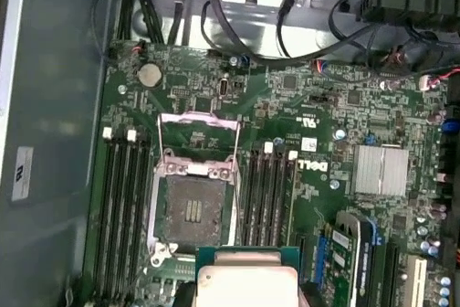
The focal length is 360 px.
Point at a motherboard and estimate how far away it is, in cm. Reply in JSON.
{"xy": [223, 150], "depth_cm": 32.2}
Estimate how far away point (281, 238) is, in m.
0.318
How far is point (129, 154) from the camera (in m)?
0.316
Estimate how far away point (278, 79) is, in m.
0.324
